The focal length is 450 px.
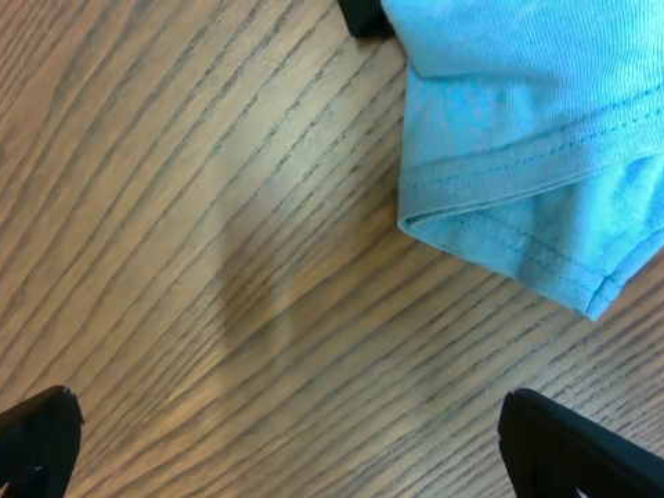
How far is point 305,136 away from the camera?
0.16 m

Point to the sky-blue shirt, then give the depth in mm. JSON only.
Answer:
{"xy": [542, 125], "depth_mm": 139}

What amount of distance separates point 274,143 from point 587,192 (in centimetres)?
10.0

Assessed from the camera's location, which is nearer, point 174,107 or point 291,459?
point 174,107

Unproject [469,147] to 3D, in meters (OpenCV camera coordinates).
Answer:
(0.043, -0.032, 0.145)

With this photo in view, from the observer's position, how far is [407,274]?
0.16 meters

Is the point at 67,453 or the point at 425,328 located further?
the point at 425,328

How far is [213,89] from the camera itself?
0.15 metres

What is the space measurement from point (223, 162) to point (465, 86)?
84mm

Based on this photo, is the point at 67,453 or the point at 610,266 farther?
the point at 610,266

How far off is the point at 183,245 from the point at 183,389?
0.198ft

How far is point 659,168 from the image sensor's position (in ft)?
0.46

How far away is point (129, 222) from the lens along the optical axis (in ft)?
0.55

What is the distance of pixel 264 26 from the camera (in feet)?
0.49

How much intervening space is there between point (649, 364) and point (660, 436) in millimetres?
27

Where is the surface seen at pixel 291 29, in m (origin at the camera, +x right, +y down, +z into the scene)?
(-0.014, -0.074, 0.149)

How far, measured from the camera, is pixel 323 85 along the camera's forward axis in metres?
0.15

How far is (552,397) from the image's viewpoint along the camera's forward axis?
0.17 meters
